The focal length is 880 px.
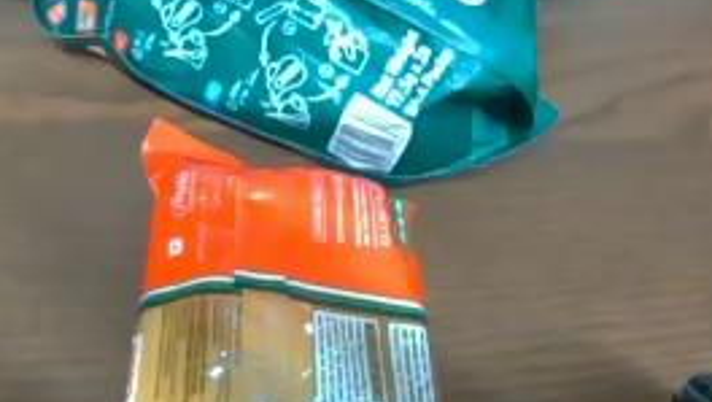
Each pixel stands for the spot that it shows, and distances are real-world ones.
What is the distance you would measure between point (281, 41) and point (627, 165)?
156 mm

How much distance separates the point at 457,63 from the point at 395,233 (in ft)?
0.192

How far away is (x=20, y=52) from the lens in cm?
32.6

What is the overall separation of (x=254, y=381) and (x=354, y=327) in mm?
33

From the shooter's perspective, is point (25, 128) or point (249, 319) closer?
point (249, 319)

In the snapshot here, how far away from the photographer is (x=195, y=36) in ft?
0.984

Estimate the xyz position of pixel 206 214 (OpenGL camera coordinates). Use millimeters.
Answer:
(-44, -4, -254)

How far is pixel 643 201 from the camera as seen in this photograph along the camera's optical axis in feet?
1.177

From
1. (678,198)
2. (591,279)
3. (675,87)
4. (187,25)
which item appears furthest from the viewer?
(675,87)

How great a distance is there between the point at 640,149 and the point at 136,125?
0.203m

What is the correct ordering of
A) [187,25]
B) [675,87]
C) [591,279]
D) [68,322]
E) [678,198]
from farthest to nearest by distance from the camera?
[675,87] > [678,198] > [591,279] > [187,25] > [68,322]

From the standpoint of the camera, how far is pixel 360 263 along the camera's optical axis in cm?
25.5

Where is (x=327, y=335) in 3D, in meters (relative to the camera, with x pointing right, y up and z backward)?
(-0.009, -0.036, -0.238)

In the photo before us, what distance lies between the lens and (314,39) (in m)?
0.288

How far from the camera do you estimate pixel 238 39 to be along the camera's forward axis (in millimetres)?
296

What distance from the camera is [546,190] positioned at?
13.73 inches

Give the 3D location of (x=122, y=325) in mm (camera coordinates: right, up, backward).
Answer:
(-71, -38, -261)

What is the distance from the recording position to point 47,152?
0.296 m

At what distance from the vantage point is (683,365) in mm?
310

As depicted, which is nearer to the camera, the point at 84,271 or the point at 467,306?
the point at 84,271

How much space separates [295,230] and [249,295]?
26 mm

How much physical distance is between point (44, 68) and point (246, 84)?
0.087m

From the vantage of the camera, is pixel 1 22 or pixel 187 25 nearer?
pixel 187 25
